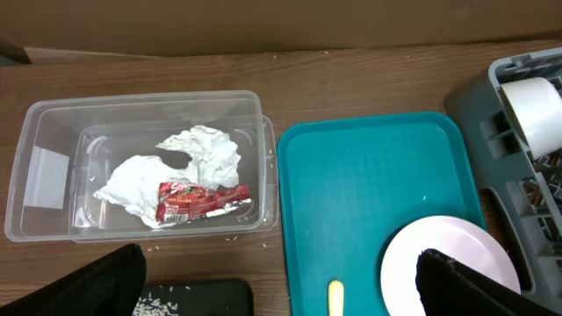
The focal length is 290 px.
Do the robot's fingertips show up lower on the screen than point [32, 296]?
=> No
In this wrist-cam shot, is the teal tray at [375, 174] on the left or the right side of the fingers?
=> Right
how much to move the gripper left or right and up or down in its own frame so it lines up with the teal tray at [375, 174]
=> Right by 0.150m, down by 0.154m
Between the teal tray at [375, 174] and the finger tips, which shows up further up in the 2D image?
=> The teal tray at [375, 174]
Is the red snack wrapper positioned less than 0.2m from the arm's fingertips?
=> No
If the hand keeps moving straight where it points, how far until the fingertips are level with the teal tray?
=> 0.333m
